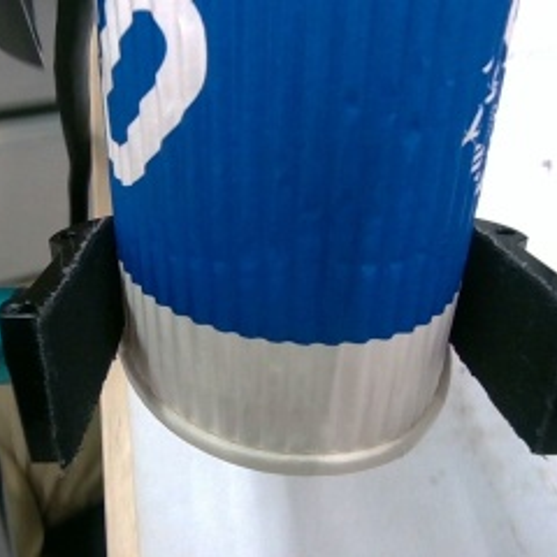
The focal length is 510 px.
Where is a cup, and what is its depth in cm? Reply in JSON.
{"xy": [300, 110], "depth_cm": 6.6}
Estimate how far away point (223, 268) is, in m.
0.078
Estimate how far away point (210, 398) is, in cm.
8.9
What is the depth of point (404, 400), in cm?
9.2
